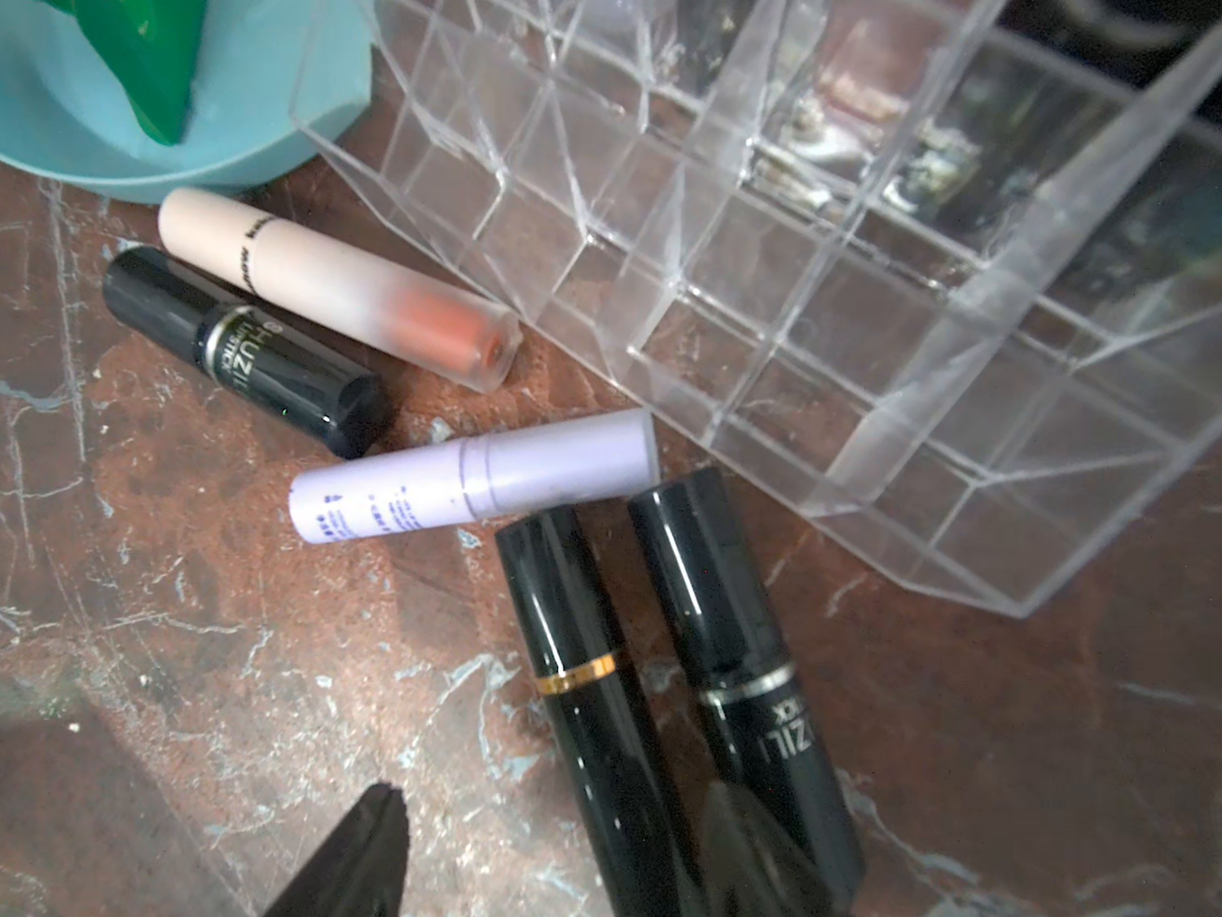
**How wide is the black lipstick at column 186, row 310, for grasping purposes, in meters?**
0.018m

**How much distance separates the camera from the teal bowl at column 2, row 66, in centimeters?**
16.0cm

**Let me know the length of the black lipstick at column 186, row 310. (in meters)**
0.078m

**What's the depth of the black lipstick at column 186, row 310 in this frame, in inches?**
5.1in

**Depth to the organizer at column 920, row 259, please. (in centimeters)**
10.2cm

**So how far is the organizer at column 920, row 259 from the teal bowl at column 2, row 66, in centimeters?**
24.7cm

